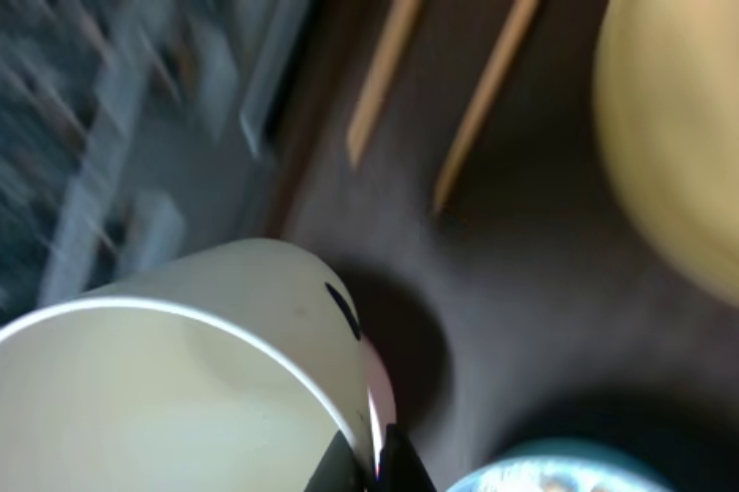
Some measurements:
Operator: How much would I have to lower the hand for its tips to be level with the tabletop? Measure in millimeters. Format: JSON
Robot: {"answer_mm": 151}
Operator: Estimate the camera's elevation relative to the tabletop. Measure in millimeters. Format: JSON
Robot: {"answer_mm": 233}
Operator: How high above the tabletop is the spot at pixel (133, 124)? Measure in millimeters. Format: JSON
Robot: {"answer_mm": 91}
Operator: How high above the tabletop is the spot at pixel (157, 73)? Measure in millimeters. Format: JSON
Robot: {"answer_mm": 87}
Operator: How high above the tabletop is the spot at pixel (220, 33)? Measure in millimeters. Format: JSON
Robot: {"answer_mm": 63}
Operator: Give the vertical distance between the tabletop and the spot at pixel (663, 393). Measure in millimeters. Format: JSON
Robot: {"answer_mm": 0}
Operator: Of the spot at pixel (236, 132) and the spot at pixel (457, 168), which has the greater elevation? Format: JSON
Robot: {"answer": "spot at pixel (236, 132)"}
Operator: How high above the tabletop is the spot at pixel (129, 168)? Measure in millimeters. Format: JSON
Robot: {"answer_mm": 87}
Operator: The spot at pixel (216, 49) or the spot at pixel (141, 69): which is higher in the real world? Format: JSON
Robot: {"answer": "spot at pixel (141, 69)"}
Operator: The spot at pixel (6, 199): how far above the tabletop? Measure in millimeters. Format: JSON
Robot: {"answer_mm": 15}
